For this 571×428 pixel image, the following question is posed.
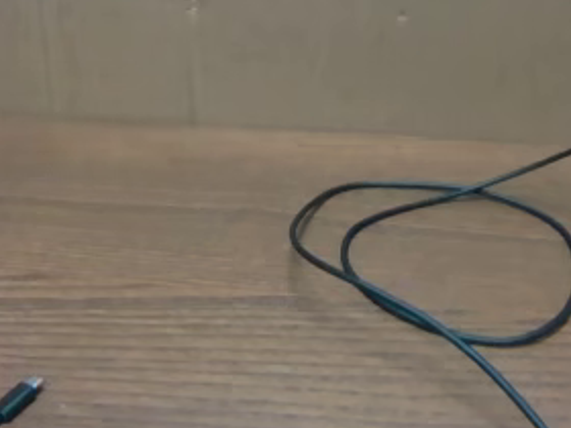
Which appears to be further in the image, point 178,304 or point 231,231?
point 231,231

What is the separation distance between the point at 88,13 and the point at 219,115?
0.156 metres

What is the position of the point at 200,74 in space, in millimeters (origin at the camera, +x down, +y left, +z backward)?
(-134, 81, -625)

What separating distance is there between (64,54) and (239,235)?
0.295m

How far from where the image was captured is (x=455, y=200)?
0.517m

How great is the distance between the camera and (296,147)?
60.4cm

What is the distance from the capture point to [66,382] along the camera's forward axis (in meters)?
0.357

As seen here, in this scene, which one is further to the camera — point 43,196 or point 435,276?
point 43,196

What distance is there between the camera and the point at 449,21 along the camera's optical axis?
56.8 centimetres

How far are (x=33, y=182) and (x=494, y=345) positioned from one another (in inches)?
14.96

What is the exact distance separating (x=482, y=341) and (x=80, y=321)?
232mm

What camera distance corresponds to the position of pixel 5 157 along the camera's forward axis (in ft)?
1.921

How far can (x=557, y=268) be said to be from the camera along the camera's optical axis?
44.1 centimetres

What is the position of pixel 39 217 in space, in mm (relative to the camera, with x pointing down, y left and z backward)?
(2, 184, -499)

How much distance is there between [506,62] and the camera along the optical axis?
0.578m

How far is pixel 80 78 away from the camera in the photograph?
25.34 inches

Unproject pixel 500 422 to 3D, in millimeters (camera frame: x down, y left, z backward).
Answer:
(101, -105, -333)

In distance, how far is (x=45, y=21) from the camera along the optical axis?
620mm

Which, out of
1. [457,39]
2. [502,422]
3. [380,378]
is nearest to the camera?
[502,422]

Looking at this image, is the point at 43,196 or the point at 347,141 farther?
the point at 347,141

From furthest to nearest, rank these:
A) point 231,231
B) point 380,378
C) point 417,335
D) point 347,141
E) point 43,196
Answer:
point 347,141 > point 43,196 > point 231,231 > point 417,335 > point 380,378

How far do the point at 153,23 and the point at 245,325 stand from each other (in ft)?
1.104

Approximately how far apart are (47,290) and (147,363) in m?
0.099
